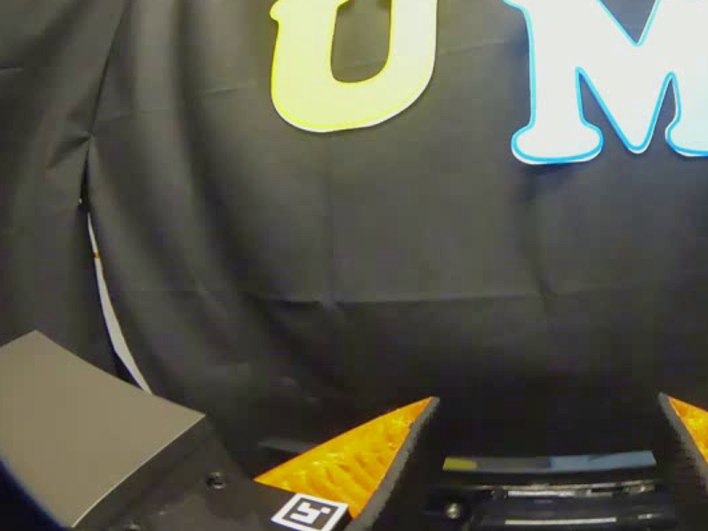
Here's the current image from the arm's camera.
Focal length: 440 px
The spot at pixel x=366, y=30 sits 0.599 meters from the camera.
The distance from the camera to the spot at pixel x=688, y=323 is 0.454 meters.
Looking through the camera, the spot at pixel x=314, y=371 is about 0.726 meters away.
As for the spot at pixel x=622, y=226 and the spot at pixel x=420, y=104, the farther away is the spot at pixel x=420, y=104.
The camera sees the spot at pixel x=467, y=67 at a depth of 0.532 meters.
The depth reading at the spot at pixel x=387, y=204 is 0.601 meters.
